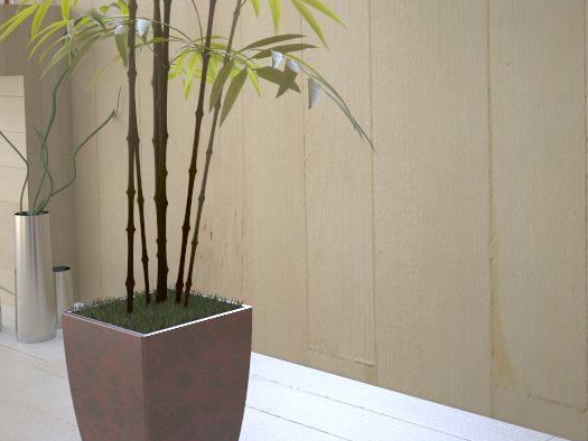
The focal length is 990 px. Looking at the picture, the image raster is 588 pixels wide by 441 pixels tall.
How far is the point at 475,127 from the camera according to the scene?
170cm

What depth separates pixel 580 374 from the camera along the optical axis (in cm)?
163

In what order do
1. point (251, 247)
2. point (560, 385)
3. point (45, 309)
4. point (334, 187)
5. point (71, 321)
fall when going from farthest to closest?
point (45, 309) > point (251, 247) > point (334, 187) > point (560, 385) > point (71, 321)

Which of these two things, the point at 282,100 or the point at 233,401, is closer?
the point at 233,401

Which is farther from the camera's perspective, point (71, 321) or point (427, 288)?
point (427, 288)

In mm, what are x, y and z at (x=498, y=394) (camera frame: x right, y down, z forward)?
(355, 299, 1747)

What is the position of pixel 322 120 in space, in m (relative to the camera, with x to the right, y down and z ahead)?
(0.06, -0.20, 1.95)

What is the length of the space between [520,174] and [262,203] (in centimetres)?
64

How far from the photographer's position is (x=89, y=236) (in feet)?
8.48

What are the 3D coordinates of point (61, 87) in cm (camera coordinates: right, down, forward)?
(-60, -34, 254)

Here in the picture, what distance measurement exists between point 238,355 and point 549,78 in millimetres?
660

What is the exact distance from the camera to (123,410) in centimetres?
142

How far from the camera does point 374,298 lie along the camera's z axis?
192cm

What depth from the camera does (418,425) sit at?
174cm

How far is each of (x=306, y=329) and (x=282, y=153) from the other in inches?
14.3

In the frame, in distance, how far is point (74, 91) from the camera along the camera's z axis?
255 cm

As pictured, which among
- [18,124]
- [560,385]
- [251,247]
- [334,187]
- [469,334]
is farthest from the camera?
[18,124]

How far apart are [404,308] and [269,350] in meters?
0.40

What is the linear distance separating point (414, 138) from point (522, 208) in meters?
0.25

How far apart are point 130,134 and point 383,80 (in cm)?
62

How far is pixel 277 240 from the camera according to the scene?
209cm

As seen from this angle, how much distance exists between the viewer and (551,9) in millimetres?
1561

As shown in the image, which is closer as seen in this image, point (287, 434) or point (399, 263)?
point (287, 434)
